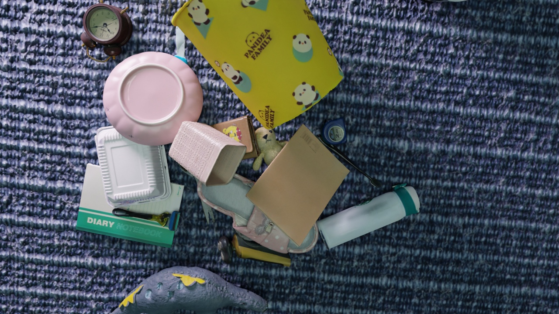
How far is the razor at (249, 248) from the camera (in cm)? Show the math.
Opposite edges: (218, 250), (289, 254)
Physical span across the view: about 15.5 cm
Apparent span = sqrt((289 - 218)^2 + (254 - 250)^2) = 71 px
Focal length: about 400 px
Depth = focal length * physical span / apparent span = 400 * 15.5 / 71 = 87.3 cm
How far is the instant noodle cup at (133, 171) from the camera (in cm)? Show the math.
Opposite edges: (112, 126), (124, 205)
Physical span across the view: about 16.4 cm
Apparent span = sqrt((124 - 112)^2 + (205 - 126)^2) = 80 px
Depth = focal length * physical span / apparent span = 400 * 16.4 / 80 = 82.0 cm
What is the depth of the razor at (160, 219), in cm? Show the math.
Opposite edges: (112, 214), (178, 217)
Physical span across the view: about 14.1 cm
Apparent span = sqrt((178 - 112)^2 + (217 - 214)^2) = 66 px
Depth = focal length * physical span / apparent span = 400 * 14.1 / 66 = 85.5 cm
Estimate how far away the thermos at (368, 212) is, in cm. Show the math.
Opposite edges: (321, 234), (417, 194)
Physical span across the view: about 22.6 cm
Apparent span = sqrt((417 - 321)^2 + (234 - 194)^2) = 104 px
Depth = focal length * physical span / apparent span = 400 * 22.6 / 104 = 86.9 cm
